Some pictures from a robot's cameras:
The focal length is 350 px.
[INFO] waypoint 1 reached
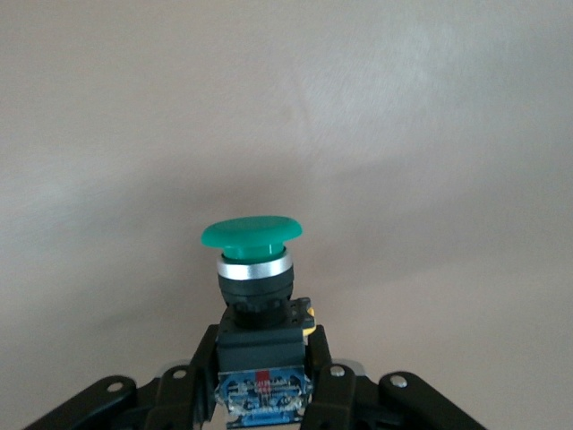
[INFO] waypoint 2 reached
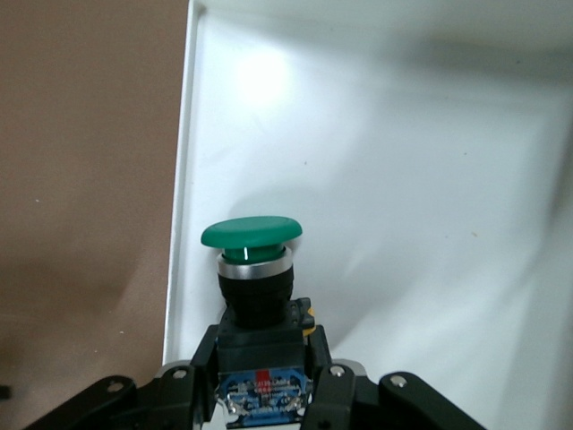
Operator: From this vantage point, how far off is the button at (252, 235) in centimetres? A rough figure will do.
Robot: 14 centimetres.
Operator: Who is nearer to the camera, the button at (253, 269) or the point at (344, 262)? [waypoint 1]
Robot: The button at (253, 269).
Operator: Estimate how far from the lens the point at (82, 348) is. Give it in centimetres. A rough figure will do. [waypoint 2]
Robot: 25 centimetres.
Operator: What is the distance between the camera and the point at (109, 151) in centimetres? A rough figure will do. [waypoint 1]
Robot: 22 centimetres.
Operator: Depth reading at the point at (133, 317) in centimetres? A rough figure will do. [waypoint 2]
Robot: 24 centimetres.
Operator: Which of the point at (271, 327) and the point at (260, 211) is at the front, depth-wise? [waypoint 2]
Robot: The point at (271, 327).
